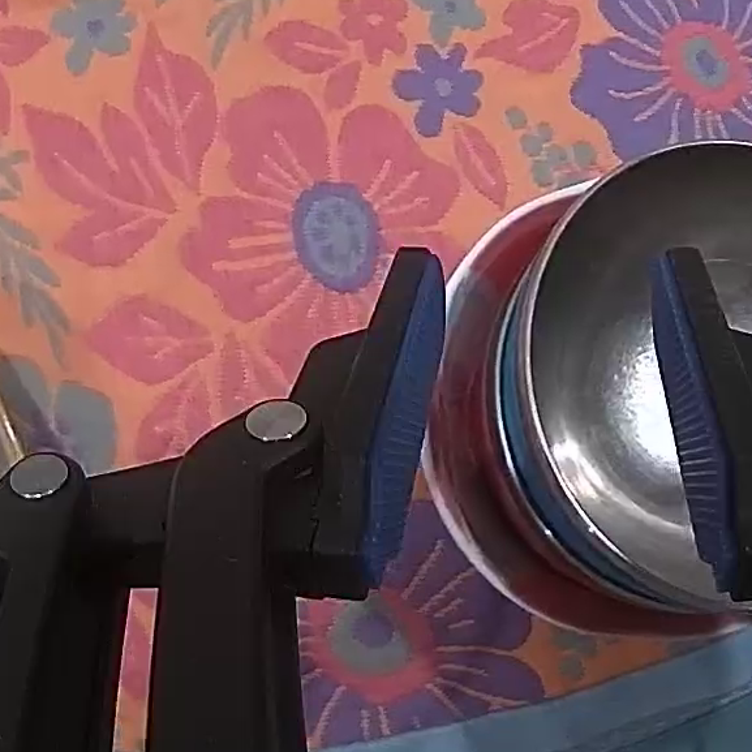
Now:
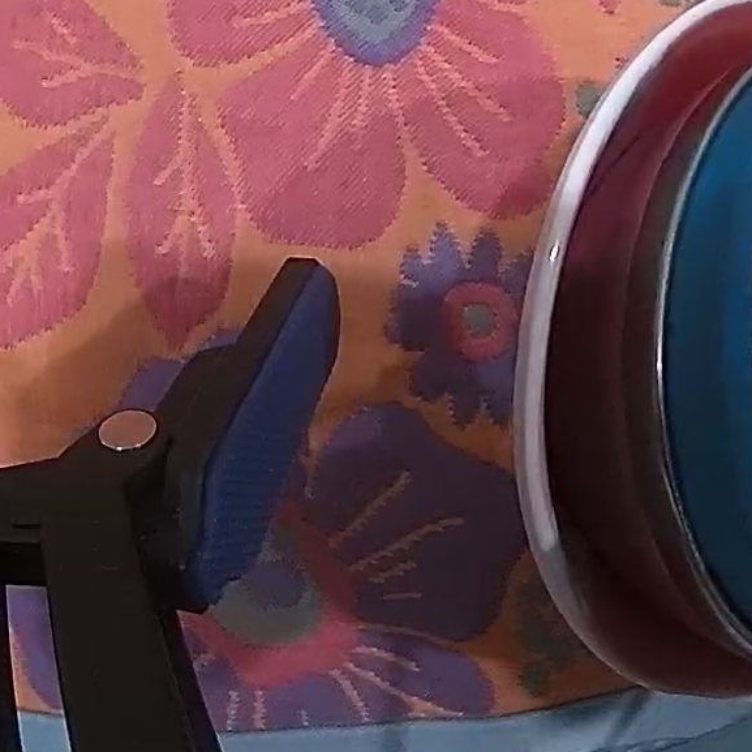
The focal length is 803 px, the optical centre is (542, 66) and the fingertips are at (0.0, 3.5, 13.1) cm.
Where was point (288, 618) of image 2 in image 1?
[388, 652]
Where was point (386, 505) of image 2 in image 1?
[432, 564]
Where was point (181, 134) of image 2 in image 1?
[244, 367]
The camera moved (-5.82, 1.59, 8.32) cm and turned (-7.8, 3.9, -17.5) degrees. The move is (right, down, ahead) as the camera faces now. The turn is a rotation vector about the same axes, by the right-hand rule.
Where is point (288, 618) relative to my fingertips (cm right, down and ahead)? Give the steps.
In image 1: (388, 652)
Lens distortion: too large to triangulate
Estimated depth ≈ 13.2 cm
Right of the camera ≈ -5.3 cm
Down from the camera ≈ 11.5 cm
Offset = (right, down, depth) - fingertips = (-5.3, 11.5, 13.2) - (0.0, 3.5, 13.1) = (-5.3, 8.0, 0.1) cm
Between the fingers? no
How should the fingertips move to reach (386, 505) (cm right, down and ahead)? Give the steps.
In image 1: (432, 564)
Lens distortion: too large to triangulate
Estimated depth ≈ 14.8 cm
Right of the camera ≈ -3.3 cm
Down from the camera ≈ 9.2 cm
Offset = (right, down, depth) - fingertips = (-3.3, 9.2, 14.8) - (0.0, 3.5, 13.1) = (-3.3, 5.7, 1.7) cm
Between the fingers? no
